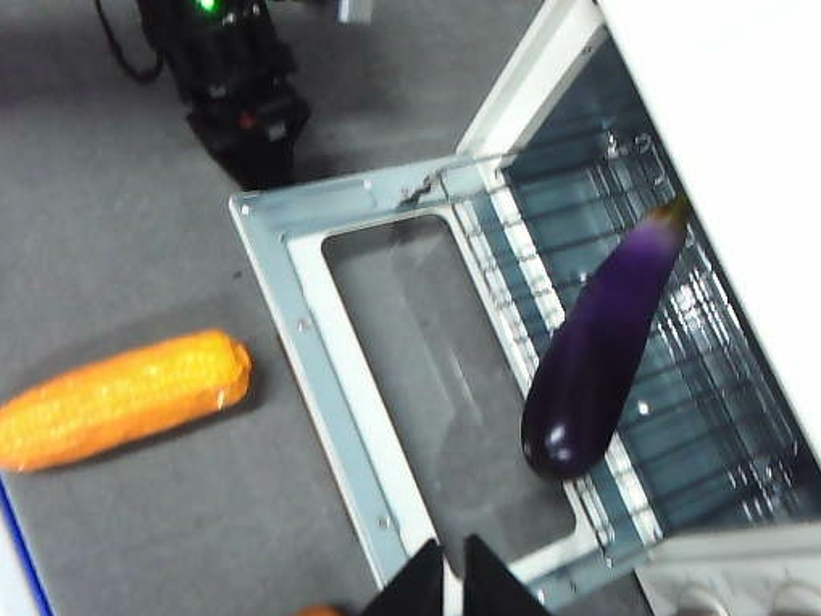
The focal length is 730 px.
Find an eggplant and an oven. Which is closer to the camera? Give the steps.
Eggplant: pixel (599, 347), depth ≈ 38.1 cm
Oven: pixel (792, 145), depth ≈ 34.1 cm
Depths: 34.1 < 38.1
Closer to the camera: oven
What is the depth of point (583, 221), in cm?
50.8
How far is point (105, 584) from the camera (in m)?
0.383
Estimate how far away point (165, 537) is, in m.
0.398
